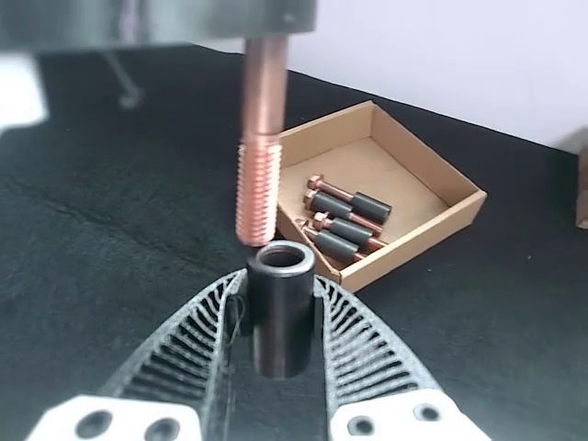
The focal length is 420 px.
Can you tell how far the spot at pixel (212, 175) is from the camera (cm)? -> 44.7 cm
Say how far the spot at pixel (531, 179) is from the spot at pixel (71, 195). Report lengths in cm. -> 48.3 cm
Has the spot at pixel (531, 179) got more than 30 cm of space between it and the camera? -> yes
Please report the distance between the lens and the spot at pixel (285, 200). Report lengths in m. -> 0.415 m
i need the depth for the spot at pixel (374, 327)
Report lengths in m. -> 0.102 m
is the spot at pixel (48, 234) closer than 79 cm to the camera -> yes
